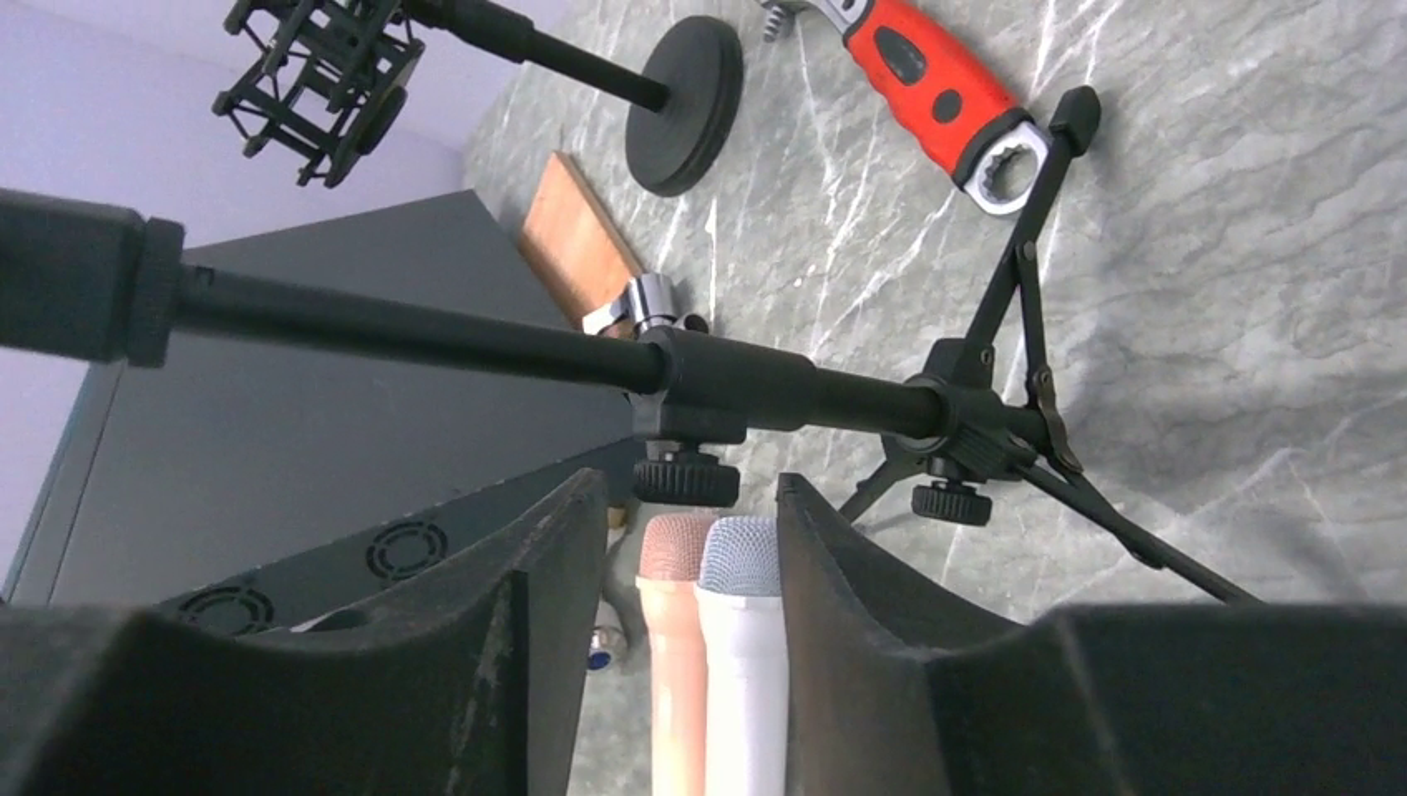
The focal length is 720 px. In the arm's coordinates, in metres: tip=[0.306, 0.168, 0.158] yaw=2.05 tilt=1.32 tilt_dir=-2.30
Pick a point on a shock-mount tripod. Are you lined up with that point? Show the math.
Shock-mount tripod: pixel (100, 291)
Where the gripper would land if lowered vertically: (688, 485)
Offset right in the picture ≈ 0.013 m (measured in the arm's xy plane; from this camera angle, the point appears left of the landing spot)
Offset up in the picture ≈ 0.015 m
Picture right, in the arm's axes = (cos(yaw), sin(yaw)) = (cos(2.05), sin(2.05)) = (-0.461, 0.887)
Picture up, in the arm's axes = (-sin(yaw), cos(yaw)) = (-0.887, -0.461)
Move = offset right × picture right + offset up × picture up = 0.013 × (-0.461, 0.887) + 0.015 × (-0.887, -0.461) = (-0.019, 0.005) m
Goal = tip + move = (0.306, 0.168) + (-0.019, 0.005) = (0.287, 0.173) m
Length of the move = √((-0.019)² + 0.005²) = 0.01965 m
Lined up (within 0.02 m)? 0.01965 < 0.02, so yes
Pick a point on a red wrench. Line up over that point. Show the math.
Red wrench: pixel (954, 106)
Where the gripper would land if lowered vertically: (688, 485)
Offset right in the picture ≈ -0.013 m (measured in the arm's xy plane; from this camera angle, the point appears right of the landing spot)
Offset up in the picture ≈ 0.155 m
Picture right, in the arm's axes = (cos(yaw), sin(yaw)) = (cos(2.05), sin(2.05)) = (-0.461, 0.887)
Picture up, in the arm's axes = (-sin(yaw), cos(yaw)) = (-0.887, -0.461)
Move = offset right × picture right + offset up × picture up = -0.013 × (-0.461, 0.887) + 0.155 × (-0.887, -0.461) = (-0.131, -0.083) m
Goal = tip + move = (0.306, 0.168) + (-0.131, -0.083) = (0.175, 0.085) m
Length of the move = √((-0.131)² + (-0.083)²) = 0.155 m
Lined up before the move (within 0.02 m)? 0.155 ≥ 0.02, so no
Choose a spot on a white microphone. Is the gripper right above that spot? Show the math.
White microphone: pixel (740, 572)
Where the gripper would land if lowered vertically: (688, 485)
Offset right in the picture ≈ -0.116 m (measured in the arm's xy plane; from this camera angle, the point appears right of the landing spot)
Offset up in the picture ≈ -0.014 m
Picture right, in the arm's axes = (cos(yaw), sin(yaw)) = (cos(2.05), sin(2.05)) = (-0.461, 0.887)
Picture up, in the arm's axes = (-sin(yaw), cos(yaw)) = (-0.887, -0.461)
Move = offset right × picture right + offset up × picture up = -0.116 × (-0.461, 0.887) + (-0.014) × (-0.887, -0.461) = (0.066, -0.096) m
Goal = tip + move = (0.306, 0.168) + (0.066, -0.096) = (0.372, 0.072) m
Length of the move = √(0.066² + (-0.096)²) = 0.116 m
Lined up (within 0.02 m)? 0.116 ≥ 0.02, so no
